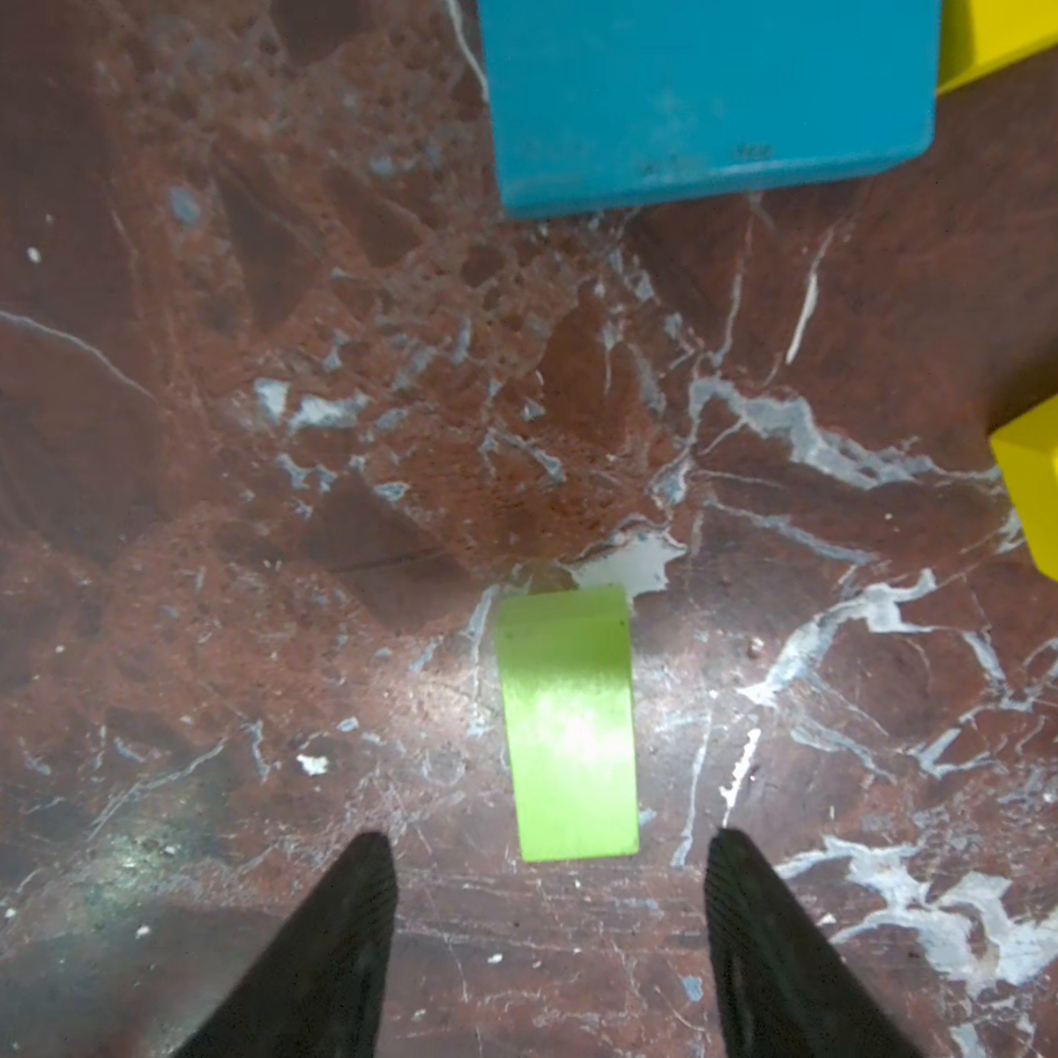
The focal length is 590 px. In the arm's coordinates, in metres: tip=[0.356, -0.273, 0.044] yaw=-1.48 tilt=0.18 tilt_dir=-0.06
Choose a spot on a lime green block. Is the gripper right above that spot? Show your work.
Lime green block: at (562, 637)
Spot straight below the gripper: (548, 775)
Gap right in the picture ≈ 0.003 m
Gap up in the picture ≈ 0.028 m
Picture right, in the arm's axes = (cos(yaw), sin(yaw)) = (cos(-1.48), sin(-1.48)) = (0.091, -0.996)
Picture up, in the arm's axes = (-sin(yaw), cos(yaw)) = (0.996, 0.091)
Move = gap right · picture right + gap up · picture up = 0.003 · (0.091, -0.996) + 0.028 · (0.996, 0.091) = (0.028, 0.000) m
Goal = tip + move = (0.356, -0.273) + (0.028, 0.000) = (0.384, -0.273) m
Length of the move = √(0.028² + 0.000²) = 0.028 m
Lined up (within 0.02 m)? 0.028 ≥ 0.02, so no
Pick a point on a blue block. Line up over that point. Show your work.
Blue block: at (651, 100)
Spot straight below the gripper: (548, 775)
Gap right in the picture ≈ 0.014 m
Gap up in the picture ≈ 0.104 m
Picture right, in the arm's axes = (cos(yaw), sin(yaw)) = (cos(-1.48), sin(-1.48)) = (0.091, -0.996)
Picture up, in the arm's axes = (-sin(yaw), cos(yaw)) = (0.996, 0.091)
Move = gap right · picture right + gap up · picture up = 0.014 · (0.091, -0.996) + 0.104 · (0.996, 0.091) = (0.105, -0.004) m
Goal = tip + move = (0.356, -0.273) + (0.105, -0.004) = (0.461, -0.277) m
Length of the move = √(0.105² + (-0.004)²) = 0.105 m
Lined up to begin with (within 0.02 m)? 0.105 ≥ 0.02, so no
